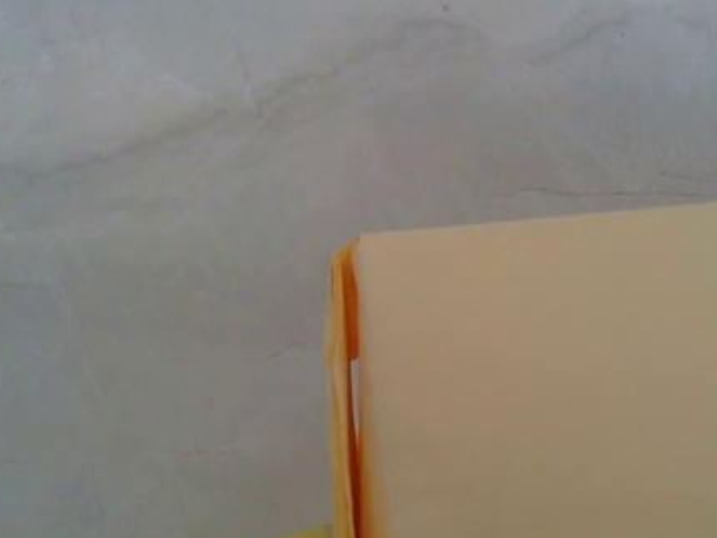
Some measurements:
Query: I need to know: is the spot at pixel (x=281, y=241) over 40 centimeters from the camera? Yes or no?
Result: No
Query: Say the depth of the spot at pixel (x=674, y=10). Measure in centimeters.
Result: 22.0 centimeters
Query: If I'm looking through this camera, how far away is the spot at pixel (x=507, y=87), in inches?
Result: 7.8 inches
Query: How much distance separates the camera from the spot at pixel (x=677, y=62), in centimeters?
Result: 21.2 centimeters
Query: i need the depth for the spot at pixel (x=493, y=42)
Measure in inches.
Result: 8.0 inches
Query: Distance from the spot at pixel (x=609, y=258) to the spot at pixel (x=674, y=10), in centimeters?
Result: 19.7 centimeters
